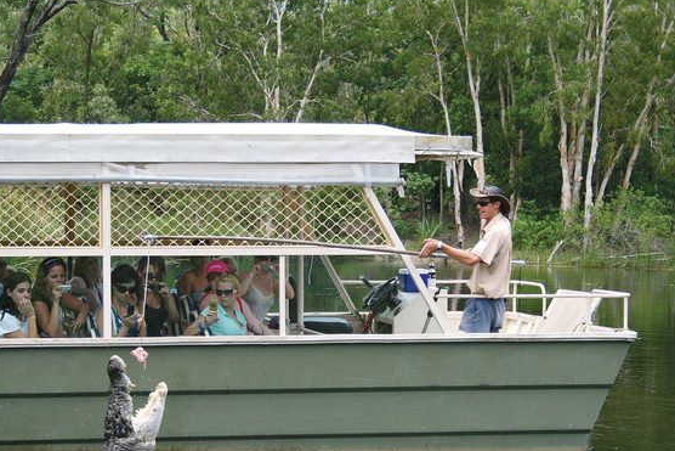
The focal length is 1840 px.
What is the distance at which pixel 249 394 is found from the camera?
1301cm

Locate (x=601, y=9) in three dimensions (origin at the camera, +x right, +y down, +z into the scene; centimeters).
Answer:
(952, -779, 6689)

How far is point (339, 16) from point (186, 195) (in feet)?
201

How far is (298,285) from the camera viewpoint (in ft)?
50.3

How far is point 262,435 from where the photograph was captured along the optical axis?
43.1 feet

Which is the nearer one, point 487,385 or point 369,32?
point 487,385

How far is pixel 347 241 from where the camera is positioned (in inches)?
529

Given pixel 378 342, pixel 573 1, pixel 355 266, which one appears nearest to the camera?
pixel 378 342

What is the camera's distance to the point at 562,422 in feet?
44.4

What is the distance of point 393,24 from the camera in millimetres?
72768

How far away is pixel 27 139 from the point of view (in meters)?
12.7

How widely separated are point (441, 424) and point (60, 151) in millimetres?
3356

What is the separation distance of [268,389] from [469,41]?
191ft

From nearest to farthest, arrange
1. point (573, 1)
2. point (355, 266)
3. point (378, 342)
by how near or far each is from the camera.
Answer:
point (378, 342) < point (355, 266) < point (573, 1)

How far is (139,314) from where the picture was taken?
13545mm

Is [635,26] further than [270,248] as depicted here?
Yes

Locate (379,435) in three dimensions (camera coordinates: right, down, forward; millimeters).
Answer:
(303, 1516, 13303)

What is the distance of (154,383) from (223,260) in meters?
1.79

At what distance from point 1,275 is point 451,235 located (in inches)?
2502

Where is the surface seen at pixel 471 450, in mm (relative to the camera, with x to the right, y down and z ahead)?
(984, 1647, 13523)

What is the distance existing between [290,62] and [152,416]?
61914 mm

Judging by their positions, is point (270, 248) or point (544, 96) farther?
point (544, 96)

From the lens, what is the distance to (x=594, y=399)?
13452mm
